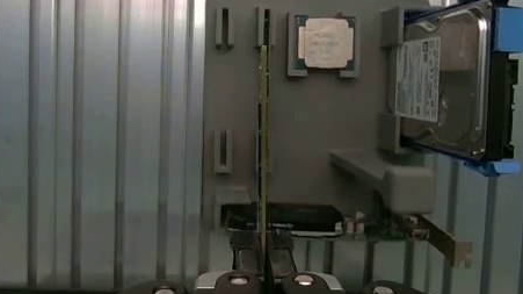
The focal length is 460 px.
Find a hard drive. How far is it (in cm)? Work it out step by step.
Location: (455, 81)
Edges: (451, 153), (458, 6)
Apparent span = sqrt((458 - 451)^2 + (153 - 6)^2) = 147 px
Physical span ≈ 10.1 cm
Depth = focal length * physical span / apparent span = 460 * 10.1 / 147 = 31.6 cm
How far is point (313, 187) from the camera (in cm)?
42.3
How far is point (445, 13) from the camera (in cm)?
32.4
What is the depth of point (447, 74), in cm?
31.5
